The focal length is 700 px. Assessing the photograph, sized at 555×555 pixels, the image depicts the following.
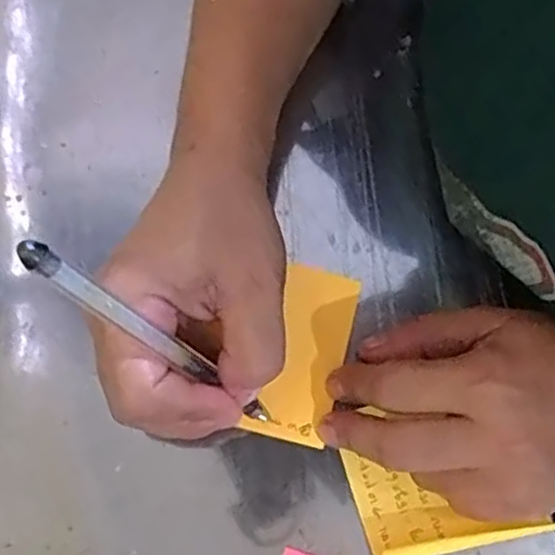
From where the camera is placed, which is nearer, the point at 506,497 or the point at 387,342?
the point at 506,497

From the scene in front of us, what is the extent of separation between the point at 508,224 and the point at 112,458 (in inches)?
7.28

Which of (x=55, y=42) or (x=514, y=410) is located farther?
(x=55, y=42)

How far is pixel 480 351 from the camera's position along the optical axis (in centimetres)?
25.9

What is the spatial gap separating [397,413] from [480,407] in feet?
0.100

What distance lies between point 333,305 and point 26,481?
0.148 metres

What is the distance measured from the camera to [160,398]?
0.240m

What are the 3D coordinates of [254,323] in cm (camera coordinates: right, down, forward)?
(-0.8, 1.7, 24.9)

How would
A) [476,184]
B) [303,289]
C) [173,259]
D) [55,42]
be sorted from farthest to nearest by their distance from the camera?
[55,42], [303,289], [476,184], [173,259]

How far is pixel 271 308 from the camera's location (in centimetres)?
25.0

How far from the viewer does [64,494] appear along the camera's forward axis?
0.947ft

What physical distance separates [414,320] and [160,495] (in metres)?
0.129

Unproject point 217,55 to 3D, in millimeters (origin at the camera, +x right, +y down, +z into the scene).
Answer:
(-24, -90, 290)

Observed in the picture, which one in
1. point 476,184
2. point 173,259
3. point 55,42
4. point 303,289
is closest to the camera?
point 173,259

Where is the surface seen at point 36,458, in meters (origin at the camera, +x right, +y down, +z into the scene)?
(-0.100, 0.076, 0.292)

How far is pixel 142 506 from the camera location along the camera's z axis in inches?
11.38

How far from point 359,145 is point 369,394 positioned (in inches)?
4.97

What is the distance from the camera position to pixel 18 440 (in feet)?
0.966

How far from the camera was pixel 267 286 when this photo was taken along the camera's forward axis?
0.826ft

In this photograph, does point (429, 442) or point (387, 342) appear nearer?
point (429, 442)

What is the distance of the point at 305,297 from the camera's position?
12.28 inches

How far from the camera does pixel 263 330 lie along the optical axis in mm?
249

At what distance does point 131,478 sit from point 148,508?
1.4 cm
